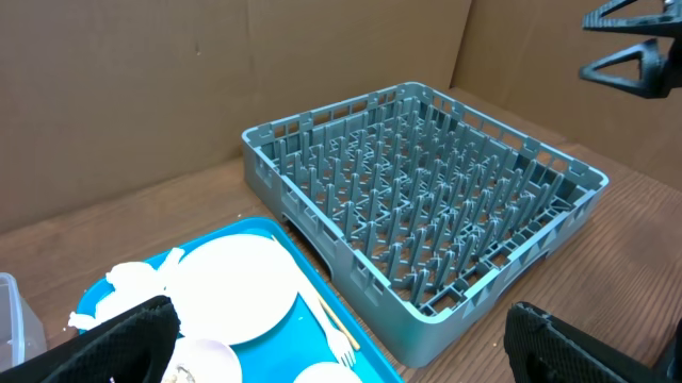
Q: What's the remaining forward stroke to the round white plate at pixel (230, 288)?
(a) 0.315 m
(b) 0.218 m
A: (a)
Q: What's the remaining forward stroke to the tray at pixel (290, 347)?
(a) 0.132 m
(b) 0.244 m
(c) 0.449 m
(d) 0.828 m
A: (b)
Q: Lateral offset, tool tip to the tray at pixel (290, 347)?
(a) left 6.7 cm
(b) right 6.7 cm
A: (a)
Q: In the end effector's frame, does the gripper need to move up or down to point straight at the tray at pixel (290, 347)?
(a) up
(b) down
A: (b)
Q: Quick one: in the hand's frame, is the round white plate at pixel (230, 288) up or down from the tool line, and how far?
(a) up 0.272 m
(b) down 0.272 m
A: (b)
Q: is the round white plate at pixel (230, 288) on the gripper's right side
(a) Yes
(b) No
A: (b)
